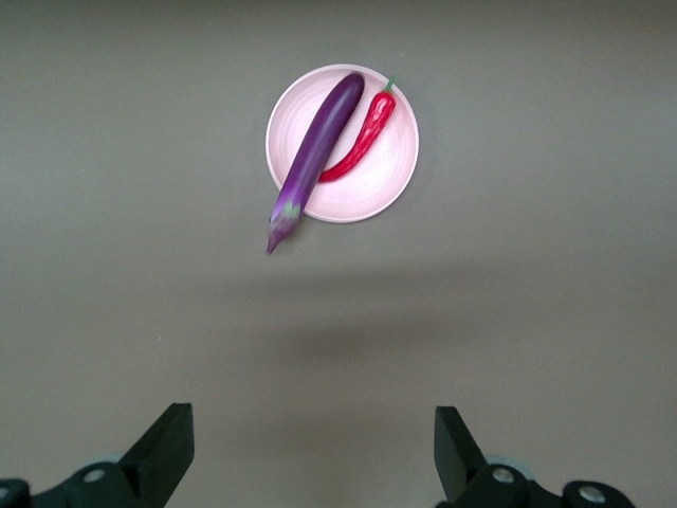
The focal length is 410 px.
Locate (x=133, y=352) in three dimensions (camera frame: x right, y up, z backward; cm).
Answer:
(-30.7, -13.9, -60.2)

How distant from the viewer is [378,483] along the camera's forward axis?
61.9 cm

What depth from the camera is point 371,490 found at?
62.1cm

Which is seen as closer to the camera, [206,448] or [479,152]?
[479,152]

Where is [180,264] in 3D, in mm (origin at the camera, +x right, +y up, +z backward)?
(-229, -8, -581)

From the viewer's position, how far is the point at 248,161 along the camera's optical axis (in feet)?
1.835

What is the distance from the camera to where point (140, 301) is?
1.937 feet

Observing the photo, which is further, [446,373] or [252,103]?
[446,373]

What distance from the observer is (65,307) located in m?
0.595

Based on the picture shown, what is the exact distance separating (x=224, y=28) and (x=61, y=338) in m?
0.500

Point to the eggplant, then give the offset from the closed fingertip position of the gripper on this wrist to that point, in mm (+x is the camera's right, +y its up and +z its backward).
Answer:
(318,143), offset (-18, 204, -339)

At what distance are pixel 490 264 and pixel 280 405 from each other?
366mm

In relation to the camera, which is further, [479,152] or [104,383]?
[104,383]

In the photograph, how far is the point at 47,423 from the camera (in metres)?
0.622

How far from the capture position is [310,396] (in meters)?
0.603

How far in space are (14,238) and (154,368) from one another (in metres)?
0.273

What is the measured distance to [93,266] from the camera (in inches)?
23.05

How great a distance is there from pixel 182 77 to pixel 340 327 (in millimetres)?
403
